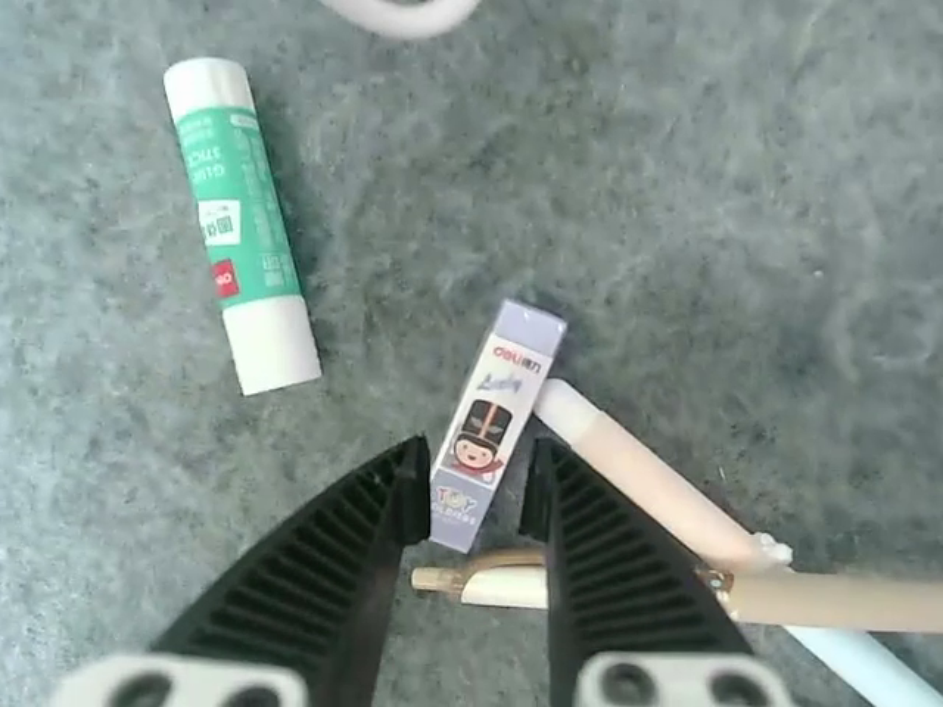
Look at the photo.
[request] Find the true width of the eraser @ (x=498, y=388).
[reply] 1.6 cm.
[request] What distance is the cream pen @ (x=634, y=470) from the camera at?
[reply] 15.7 cm.
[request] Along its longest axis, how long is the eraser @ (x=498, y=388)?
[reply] 6.0 cm.
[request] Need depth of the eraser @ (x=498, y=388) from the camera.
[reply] 15.2 cm.
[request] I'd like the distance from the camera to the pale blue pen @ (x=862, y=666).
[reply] 15.5 cm.
